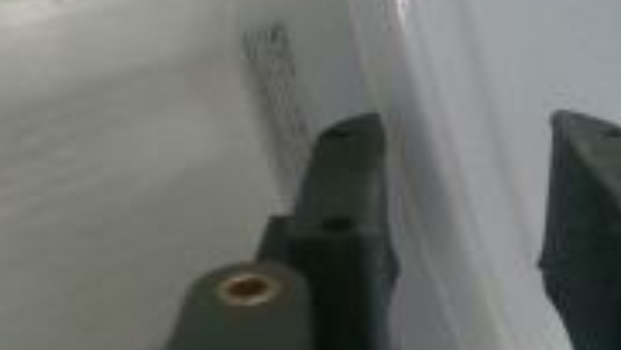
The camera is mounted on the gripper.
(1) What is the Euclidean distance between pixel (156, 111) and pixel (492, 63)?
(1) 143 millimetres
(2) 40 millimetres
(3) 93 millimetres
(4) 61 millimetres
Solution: 3
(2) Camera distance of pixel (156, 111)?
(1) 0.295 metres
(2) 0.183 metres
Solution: 2
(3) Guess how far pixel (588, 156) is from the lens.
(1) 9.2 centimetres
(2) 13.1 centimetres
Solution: 1
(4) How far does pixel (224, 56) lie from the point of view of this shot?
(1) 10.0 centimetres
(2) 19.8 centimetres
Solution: 2
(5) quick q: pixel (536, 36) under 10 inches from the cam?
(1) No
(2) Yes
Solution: 2
